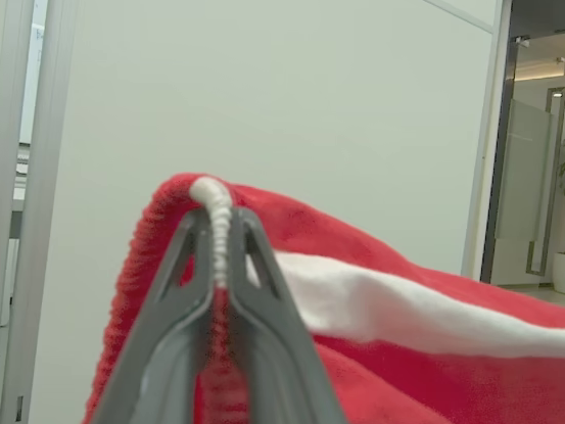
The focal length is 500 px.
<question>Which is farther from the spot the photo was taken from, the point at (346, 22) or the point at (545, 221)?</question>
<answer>the point at (545, 221)</answer>
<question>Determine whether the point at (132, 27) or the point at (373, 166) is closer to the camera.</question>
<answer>the point at (132, 27)</answer>
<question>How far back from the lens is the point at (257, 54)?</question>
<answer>74.6 cm</answer>
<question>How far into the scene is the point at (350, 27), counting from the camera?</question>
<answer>84.7 cm</answer>
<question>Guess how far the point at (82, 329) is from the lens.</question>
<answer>65.2 cm</answer>
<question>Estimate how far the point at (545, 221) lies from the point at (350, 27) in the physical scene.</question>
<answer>377.3 cm</answer>
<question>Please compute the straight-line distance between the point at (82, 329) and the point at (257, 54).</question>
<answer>47.3 cm</answer>
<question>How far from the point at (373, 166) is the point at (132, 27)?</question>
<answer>50.8 cm</answer>
